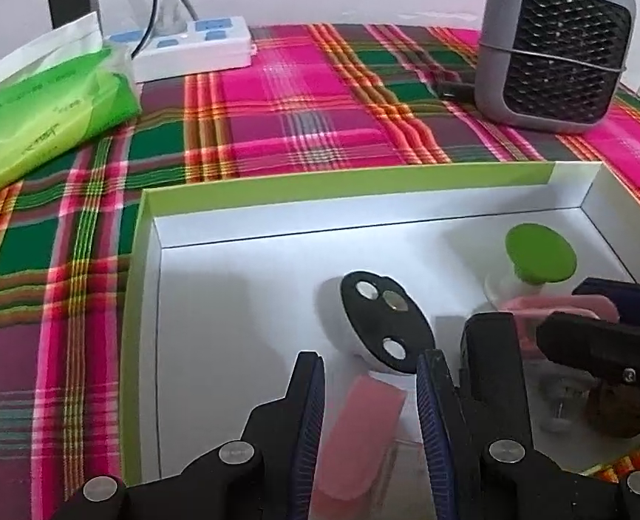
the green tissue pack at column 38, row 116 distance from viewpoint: 9.4 inches
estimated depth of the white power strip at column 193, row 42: 13.2 inches
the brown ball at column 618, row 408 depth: 5.2 inches
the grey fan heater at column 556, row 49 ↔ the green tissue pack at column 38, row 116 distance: 13.5 inches
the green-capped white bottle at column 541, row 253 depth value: 6.8 inches
